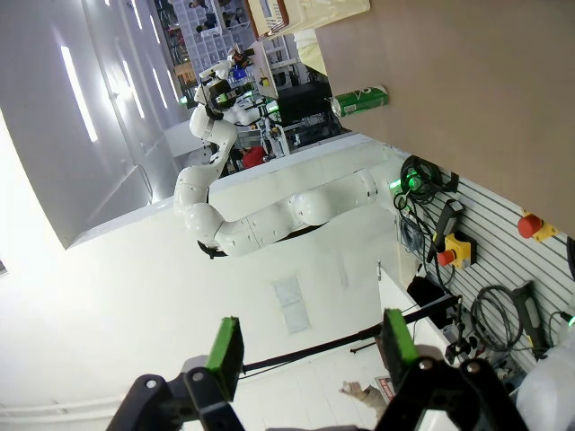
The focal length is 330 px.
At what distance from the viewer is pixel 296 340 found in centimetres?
247.2

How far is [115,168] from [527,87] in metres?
3.484

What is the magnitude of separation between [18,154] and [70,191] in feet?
2.024

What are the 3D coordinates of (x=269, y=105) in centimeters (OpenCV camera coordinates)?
(-18.8, -101.6, 267.3)

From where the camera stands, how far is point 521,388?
13.06 inches

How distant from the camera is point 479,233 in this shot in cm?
70.9

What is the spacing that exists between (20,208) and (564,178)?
255.2cm

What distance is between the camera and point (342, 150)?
193.7 cm

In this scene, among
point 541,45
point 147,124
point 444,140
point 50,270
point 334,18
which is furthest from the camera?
point 147,124

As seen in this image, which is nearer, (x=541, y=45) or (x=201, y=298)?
(x=541, y=45)

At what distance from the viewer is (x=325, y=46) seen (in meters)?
0.925

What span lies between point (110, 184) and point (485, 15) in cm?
322.9

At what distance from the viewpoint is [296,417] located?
2242mm

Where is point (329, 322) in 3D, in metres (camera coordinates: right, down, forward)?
(0.293, 0.777, 2.461)

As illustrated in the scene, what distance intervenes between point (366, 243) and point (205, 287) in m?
1.139

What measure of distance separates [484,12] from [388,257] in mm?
2112

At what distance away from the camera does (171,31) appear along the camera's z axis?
5599mm

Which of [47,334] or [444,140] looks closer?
[444,140]

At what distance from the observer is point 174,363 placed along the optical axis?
232.3 centimetres

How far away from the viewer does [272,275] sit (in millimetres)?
2170

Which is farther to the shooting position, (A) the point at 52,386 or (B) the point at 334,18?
(A) the point at 52,386

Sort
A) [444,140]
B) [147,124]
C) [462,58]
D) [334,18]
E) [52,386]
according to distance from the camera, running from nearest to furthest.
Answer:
1. [462,58]
2. [444,140]
3. [334,18]
4. [52,386]
5. [147,124]

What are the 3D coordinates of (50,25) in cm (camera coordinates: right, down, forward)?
(-221.3, -181.9, 196.1)
